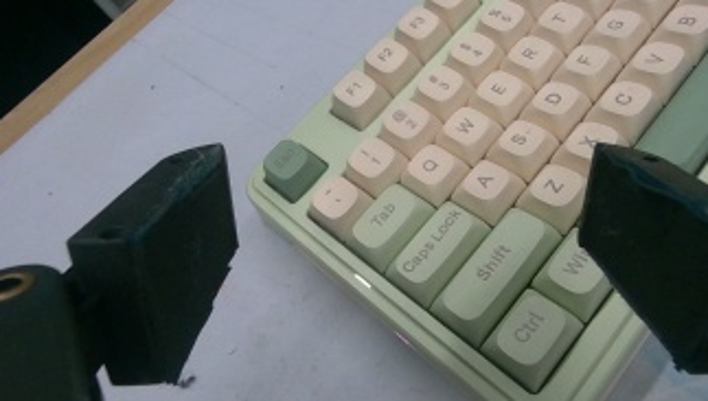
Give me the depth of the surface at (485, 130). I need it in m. 0.158
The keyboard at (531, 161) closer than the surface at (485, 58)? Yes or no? Yes
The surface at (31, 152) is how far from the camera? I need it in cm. 33.0
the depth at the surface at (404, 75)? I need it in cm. 18.4
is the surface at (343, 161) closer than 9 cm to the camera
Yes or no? No
